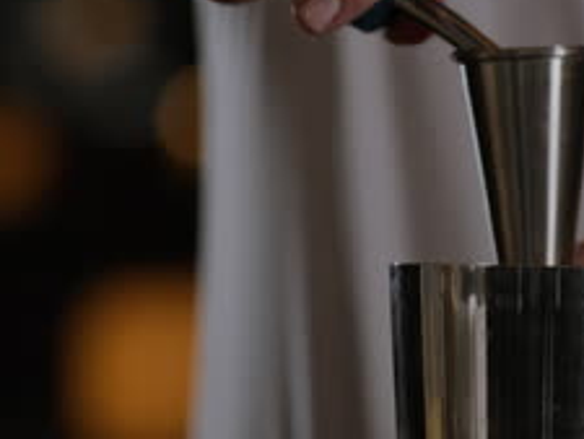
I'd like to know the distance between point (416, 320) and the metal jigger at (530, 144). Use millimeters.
Approximately 98 millimeters

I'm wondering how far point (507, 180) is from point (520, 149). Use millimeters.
Approximately 11 millimeters

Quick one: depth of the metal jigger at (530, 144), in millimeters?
Approximately 782 millimeters

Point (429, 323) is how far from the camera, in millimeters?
Approximately 694 millimeters

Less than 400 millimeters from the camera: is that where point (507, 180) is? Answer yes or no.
No

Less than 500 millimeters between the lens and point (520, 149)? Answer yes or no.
No

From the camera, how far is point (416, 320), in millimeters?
Approximately 698 millimeters

